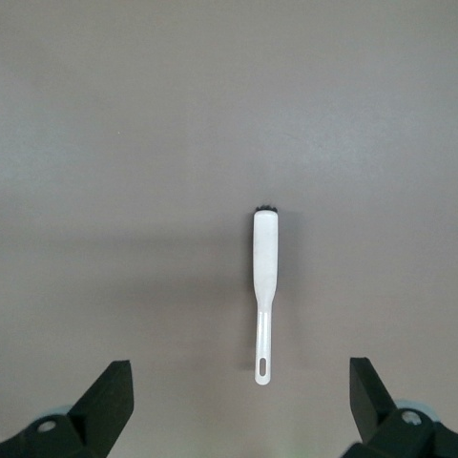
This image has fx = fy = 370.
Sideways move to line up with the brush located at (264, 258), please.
Right: 1.3 centimeters.

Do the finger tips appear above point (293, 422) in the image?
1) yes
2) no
1) yes

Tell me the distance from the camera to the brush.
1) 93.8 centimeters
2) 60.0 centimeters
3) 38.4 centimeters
2) 60.0 centimeters

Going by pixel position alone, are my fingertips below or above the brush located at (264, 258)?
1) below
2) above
1) below

